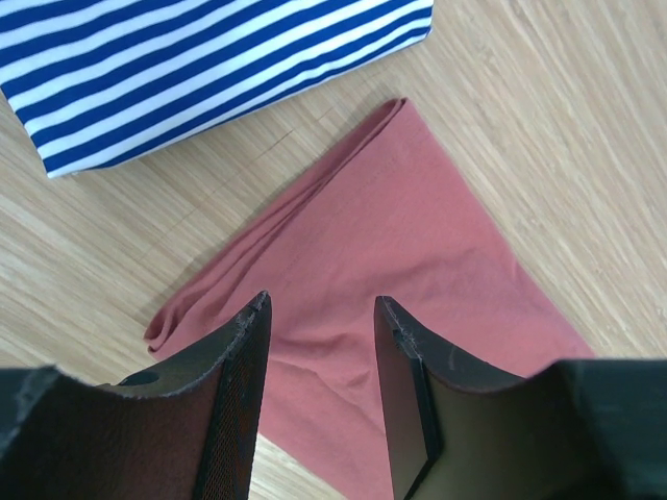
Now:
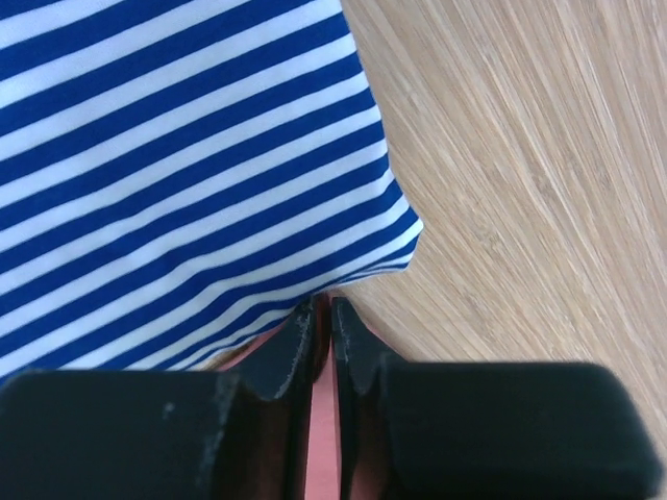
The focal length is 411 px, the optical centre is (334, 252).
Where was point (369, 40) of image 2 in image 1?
out of view
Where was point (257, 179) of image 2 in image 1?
out of view
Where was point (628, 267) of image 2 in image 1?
[601, 97]
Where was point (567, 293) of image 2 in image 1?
[556, 114]
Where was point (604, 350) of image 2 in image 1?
[600, 180]
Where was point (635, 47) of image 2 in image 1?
out of view
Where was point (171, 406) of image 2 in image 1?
on the gripper
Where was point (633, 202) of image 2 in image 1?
[591, 37]
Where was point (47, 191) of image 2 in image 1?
out of view
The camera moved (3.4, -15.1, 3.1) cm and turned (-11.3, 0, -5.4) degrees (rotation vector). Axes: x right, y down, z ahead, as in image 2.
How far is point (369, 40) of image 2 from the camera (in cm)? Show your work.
Same point in image 1: out of view, so can't triangulate
Estimated depth ≈ 13.6 cm
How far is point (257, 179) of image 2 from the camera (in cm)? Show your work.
Same point in image 1: out of view, so can't triangulate
Estimated depth ≈ 11.4 cm
